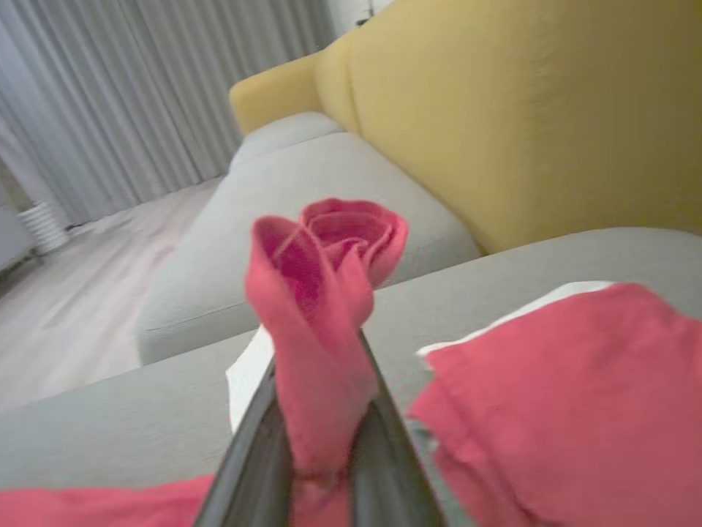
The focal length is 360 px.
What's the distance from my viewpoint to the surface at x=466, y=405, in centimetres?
Around 18.5 centimetres
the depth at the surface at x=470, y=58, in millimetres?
Around 513 millimetres
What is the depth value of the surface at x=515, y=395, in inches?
Around 7.3 inches
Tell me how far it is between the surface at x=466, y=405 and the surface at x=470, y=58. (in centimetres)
Around 48.6 centimetres
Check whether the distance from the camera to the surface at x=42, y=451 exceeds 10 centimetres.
Yes
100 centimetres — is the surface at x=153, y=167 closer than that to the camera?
No
